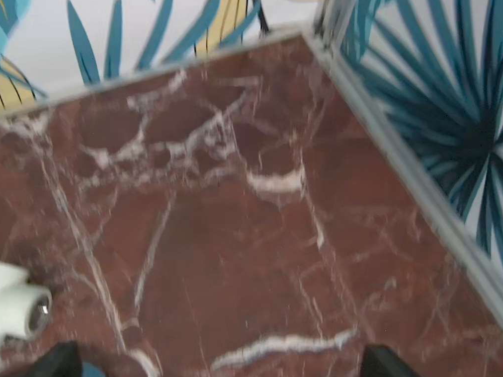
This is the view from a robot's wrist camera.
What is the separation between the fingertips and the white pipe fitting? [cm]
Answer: It measures 25.6 cm.
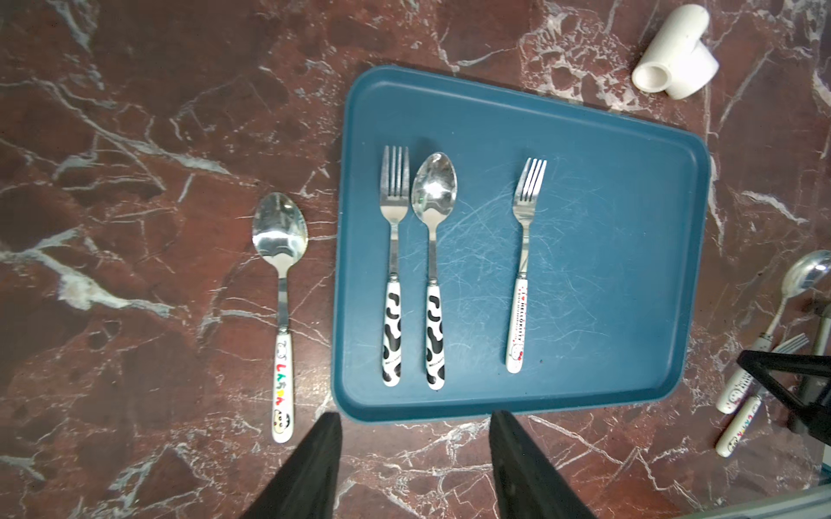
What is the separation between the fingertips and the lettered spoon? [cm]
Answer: It measures 16.6 cm.
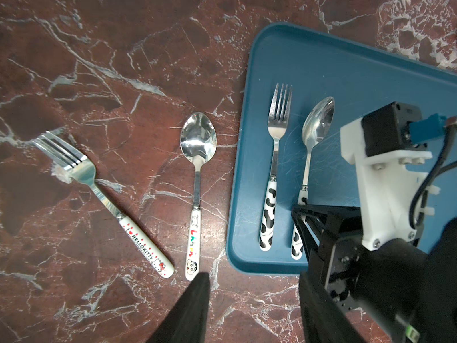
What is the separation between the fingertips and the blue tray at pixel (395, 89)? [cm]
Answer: It measures 27.6 cm.
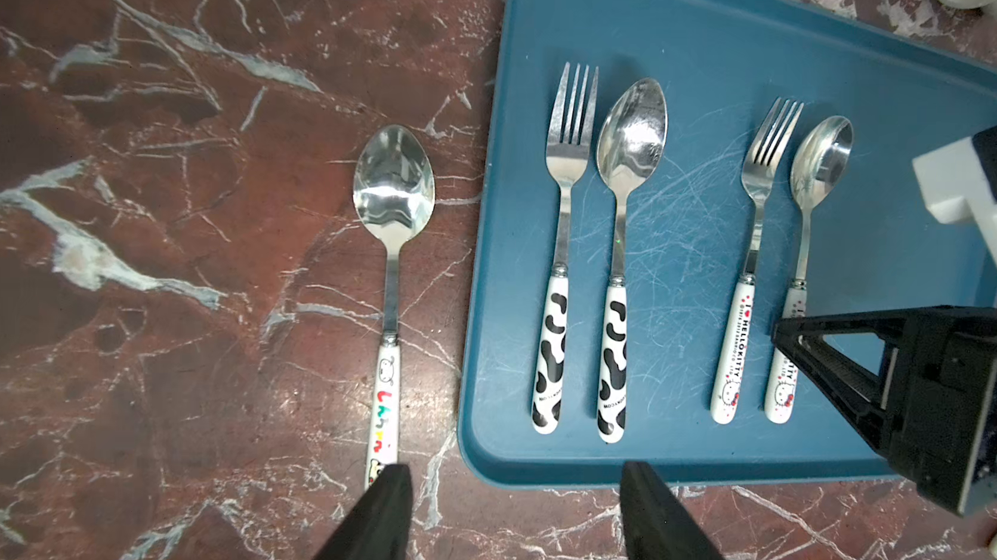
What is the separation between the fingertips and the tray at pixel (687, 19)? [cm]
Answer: It measures 23.1 cm.
